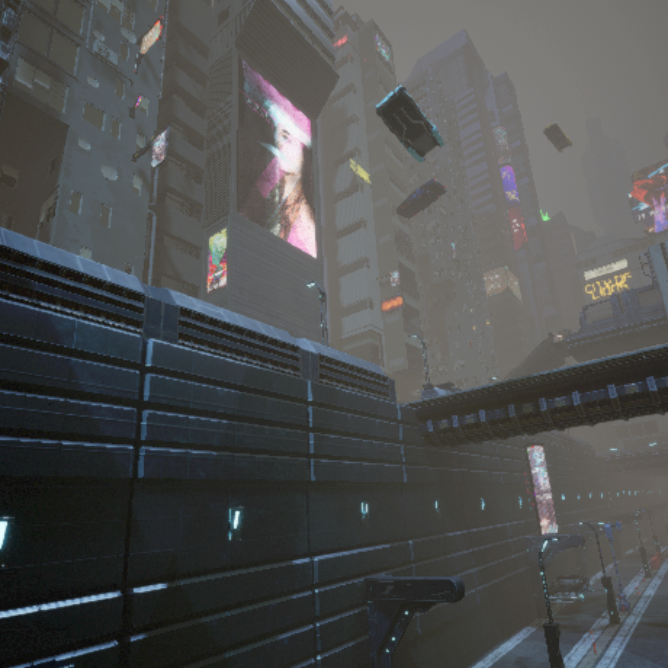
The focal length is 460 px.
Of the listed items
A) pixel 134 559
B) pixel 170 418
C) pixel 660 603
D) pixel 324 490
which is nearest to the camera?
pixel 134 559

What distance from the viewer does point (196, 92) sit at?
38.1 metres

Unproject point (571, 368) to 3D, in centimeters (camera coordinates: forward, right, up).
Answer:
(1749, 942, -136)

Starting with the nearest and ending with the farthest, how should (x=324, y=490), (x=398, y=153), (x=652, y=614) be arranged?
1. (x=324, y=490)
2. (x=652, y=614)
3. (x=398, y=153)

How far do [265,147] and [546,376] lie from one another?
140 feet

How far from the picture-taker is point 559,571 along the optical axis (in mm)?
33311

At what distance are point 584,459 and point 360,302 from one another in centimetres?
3286

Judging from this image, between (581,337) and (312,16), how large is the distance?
123ft

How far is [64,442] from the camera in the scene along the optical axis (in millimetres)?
10357

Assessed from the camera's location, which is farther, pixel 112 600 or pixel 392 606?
pixel 392 606

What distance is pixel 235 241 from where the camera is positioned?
32.3 metres

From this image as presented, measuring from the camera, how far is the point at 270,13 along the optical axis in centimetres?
3875

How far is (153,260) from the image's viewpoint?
28874 millimetres

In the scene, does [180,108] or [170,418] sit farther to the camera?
[180,108]

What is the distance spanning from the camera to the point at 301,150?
47329 millimetres

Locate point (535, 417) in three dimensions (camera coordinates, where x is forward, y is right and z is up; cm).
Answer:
(1901, 868, -360)

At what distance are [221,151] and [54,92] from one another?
1060 cm

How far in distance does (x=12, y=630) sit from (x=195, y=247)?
2782 cm

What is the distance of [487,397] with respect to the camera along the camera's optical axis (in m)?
19.9

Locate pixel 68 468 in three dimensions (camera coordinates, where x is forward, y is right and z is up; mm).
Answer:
(10216, -5544, -2878)

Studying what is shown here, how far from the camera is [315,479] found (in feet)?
51.4

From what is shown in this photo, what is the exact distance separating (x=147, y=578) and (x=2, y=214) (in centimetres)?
2480

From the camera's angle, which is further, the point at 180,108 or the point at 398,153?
the point at 398,153
